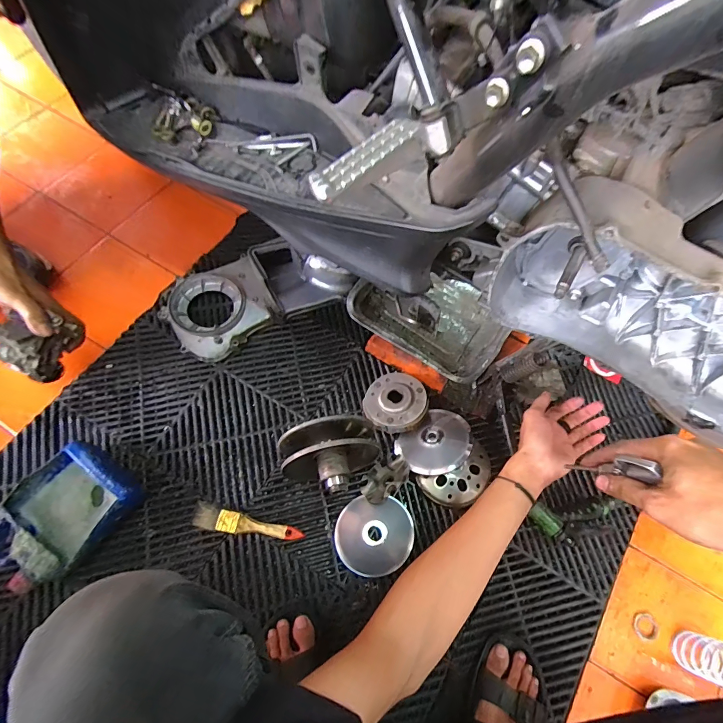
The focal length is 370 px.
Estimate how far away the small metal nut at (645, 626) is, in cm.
61.1
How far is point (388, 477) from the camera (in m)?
0.625
